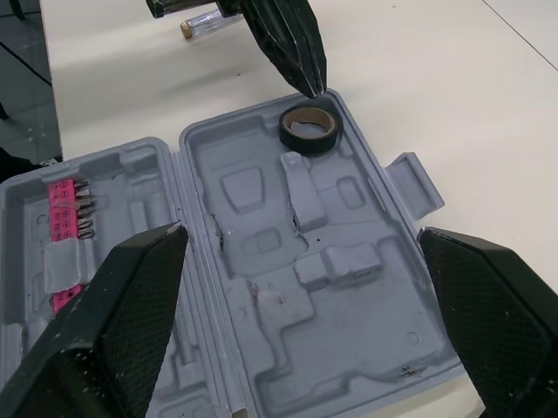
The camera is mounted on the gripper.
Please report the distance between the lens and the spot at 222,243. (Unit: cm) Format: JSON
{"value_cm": 21.5}
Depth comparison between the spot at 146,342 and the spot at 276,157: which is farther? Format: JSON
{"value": "spot at 276,157"}
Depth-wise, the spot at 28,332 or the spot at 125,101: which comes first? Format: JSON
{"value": "spot at 28,332"}
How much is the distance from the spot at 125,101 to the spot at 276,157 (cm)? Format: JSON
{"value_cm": 14.5}
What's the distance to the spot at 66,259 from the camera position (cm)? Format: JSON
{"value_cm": 21.0}
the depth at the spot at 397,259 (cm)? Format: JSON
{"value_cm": 20.5}
